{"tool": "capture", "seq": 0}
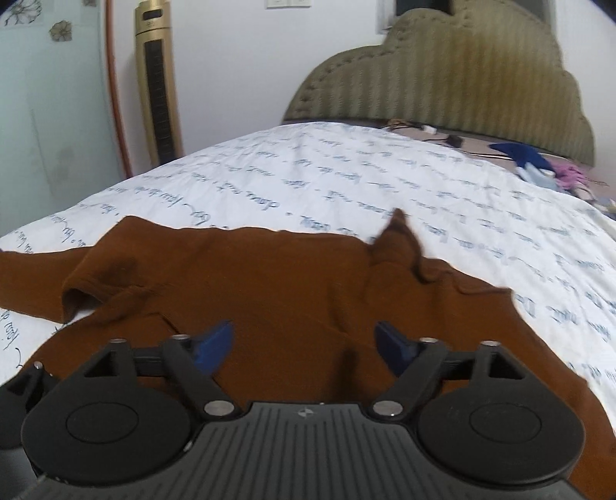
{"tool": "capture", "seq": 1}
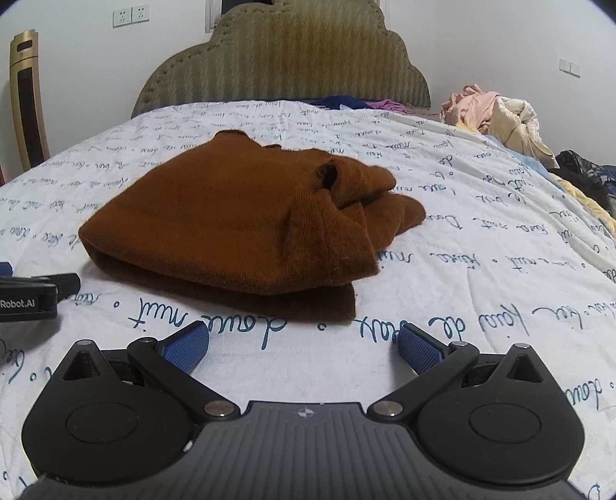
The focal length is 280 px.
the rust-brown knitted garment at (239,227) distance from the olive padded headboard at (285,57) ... 1463 mm
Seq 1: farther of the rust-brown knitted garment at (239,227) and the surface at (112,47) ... the surface at (112,47)
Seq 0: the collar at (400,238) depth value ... 253 mm
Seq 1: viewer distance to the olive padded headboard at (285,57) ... 1227 mm
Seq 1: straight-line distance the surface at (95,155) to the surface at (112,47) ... 951 mm
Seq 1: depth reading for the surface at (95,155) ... 387 mm
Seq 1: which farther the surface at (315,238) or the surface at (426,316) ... the surface at (426,316)
